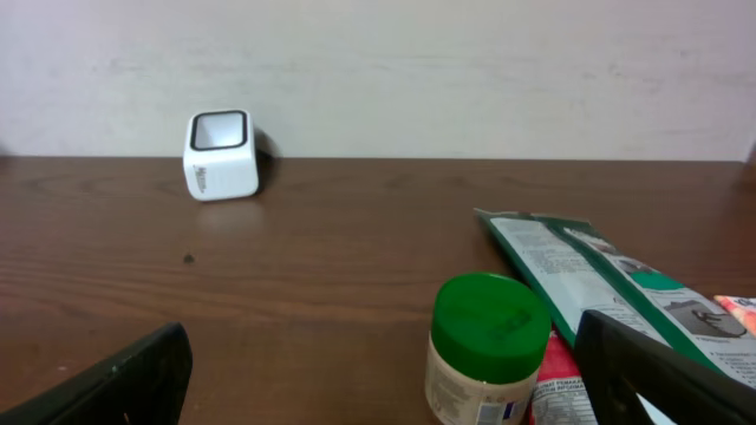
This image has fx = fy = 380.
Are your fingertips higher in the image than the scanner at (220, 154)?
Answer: no
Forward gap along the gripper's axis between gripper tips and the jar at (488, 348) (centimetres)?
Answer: about 7.8 cm
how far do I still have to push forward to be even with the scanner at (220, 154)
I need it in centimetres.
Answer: about 38.9 cm
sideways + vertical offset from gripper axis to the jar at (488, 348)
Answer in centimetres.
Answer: 5.8 cm right and 7.5 cm down
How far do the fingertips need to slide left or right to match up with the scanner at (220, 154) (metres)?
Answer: 0.195 m left
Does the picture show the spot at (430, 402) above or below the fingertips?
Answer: below
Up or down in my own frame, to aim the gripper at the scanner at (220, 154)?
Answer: down
